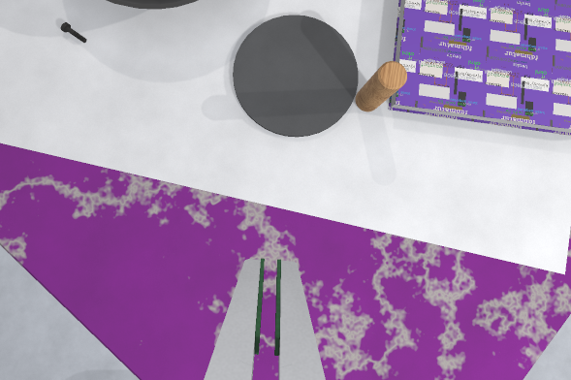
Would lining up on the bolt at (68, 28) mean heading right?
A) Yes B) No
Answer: B)
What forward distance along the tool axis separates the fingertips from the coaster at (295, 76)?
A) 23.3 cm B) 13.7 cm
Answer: A)
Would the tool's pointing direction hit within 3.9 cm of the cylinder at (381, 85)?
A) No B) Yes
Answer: A)
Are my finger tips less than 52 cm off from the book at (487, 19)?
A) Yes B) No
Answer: A)
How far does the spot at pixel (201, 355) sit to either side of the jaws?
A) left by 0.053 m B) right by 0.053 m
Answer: A)
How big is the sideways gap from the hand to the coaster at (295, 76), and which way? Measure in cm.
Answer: right by 1.3 cm
